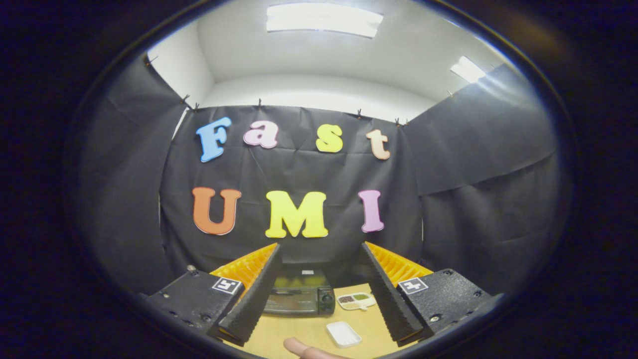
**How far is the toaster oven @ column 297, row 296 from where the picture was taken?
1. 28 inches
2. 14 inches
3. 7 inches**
2

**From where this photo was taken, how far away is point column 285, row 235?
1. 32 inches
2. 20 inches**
1

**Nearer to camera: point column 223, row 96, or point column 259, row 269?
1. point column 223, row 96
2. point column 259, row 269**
2

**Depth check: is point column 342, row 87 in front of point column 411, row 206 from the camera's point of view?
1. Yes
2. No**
2

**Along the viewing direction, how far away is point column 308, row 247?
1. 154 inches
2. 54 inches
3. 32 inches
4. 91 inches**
3

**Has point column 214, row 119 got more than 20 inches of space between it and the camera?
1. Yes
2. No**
1

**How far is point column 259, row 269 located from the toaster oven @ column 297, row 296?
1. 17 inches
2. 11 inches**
1

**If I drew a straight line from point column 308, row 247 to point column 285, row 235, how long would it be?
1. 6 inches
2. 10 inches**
1

